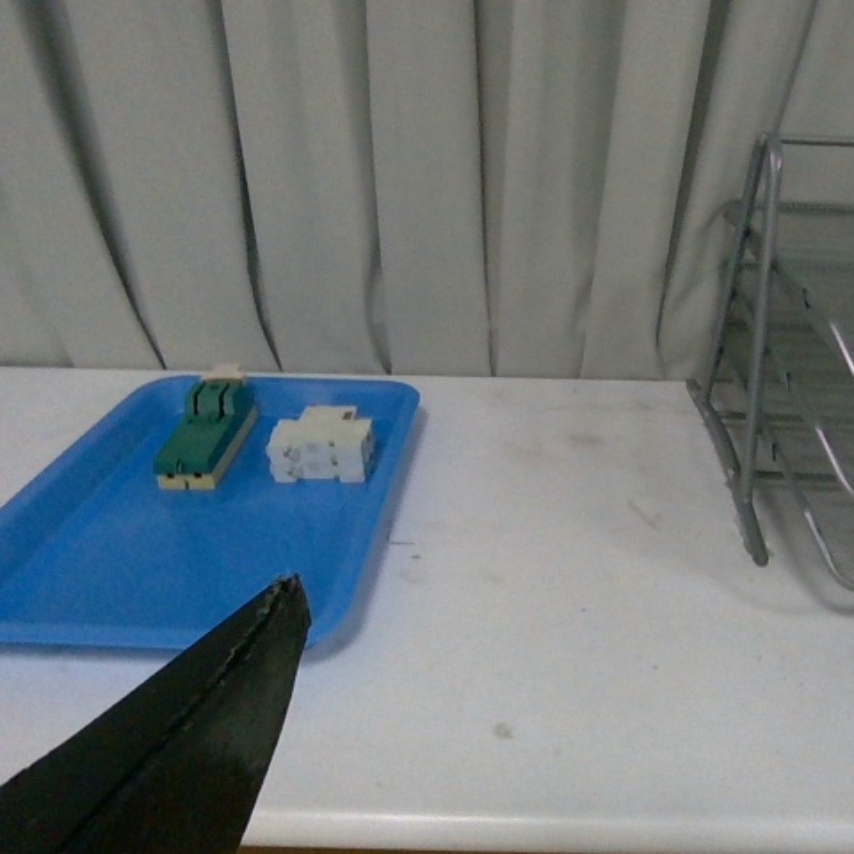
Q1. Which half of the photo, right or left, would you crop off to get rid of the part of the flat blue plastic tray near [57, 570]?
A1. left

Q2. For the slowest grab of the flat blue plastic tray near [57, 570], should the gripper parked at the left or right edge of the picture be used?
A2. right

